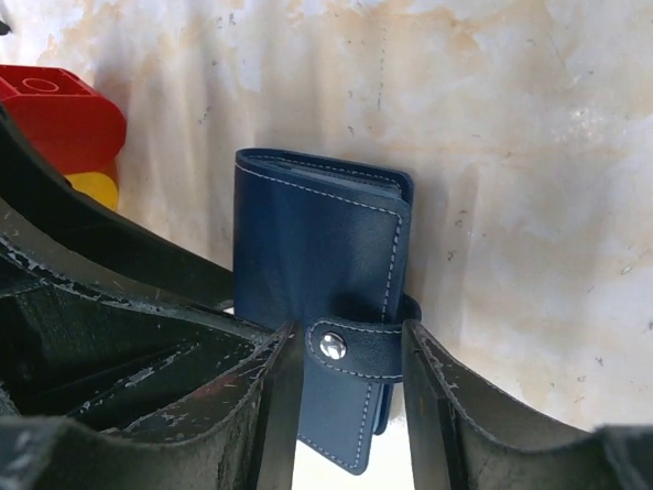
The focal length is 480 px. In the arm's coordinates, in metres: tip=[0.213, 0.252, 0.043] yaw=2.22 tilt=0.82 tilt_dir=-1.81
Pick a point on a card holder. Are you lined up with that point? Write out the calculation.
Card holder: pixel (322, 209)
Spot straight below the gripper: (359, 325)
Offset right in the image ~ -0.017 m
Offset up in the image ~ 0.035 m
Image right, in the arm's axes = (cos(yaw), sin(yaw)) = (cos(2.22), sin(2.22)) = (-0.605, 0.797)
Image up, in the arm's axes = (-sin(yaw), cos(yaw)) = (-0.797, -0.605)
Move = offset right * image right + offset up * image up = -0.017 * (-0.605, 0.797) + 0.035 * (-0.797, -0.605) = (-0.018, -0.035) m
Target = tip + move = (0.213, 0.252) + (-0.018, -0.035) = (0.195, 0.217) m
Distance to move = sqrt((-0.018)**2 + (-0.035)**2) = 0.039 m
Lined up (within 0.02 m)? 0.039 >= 0.02, so no
